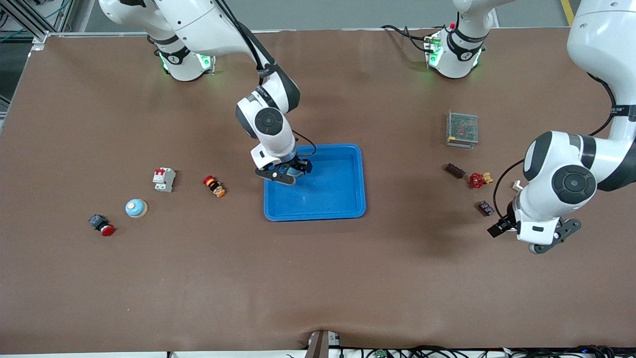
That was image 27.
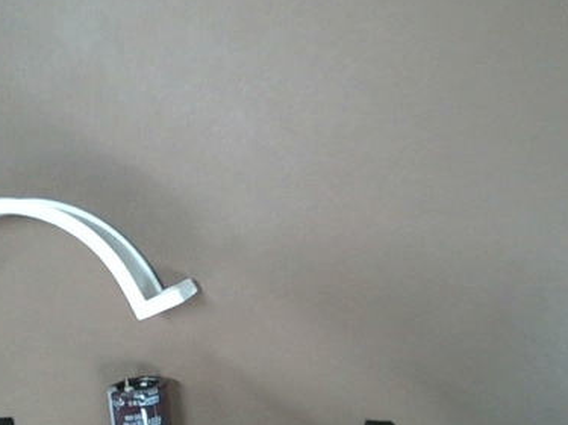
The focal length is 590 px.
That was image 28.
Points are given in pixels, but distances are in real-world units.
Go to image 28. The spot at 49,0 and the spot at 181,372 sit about twenty-one centimetres from each other.
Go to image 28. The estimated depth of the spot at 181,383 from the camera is thirty centimetres.
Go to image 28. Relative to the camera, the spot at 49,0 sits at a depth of thirty centimetres.
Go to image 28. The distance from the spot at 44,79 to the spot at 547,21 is twenty-five centimetres.
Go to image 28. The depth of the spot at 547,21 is twenty-eight centimetres.
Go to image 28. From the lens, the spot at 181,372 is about thirty centimetres away.
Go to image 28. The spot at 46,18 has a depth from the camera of thirty centimetres.
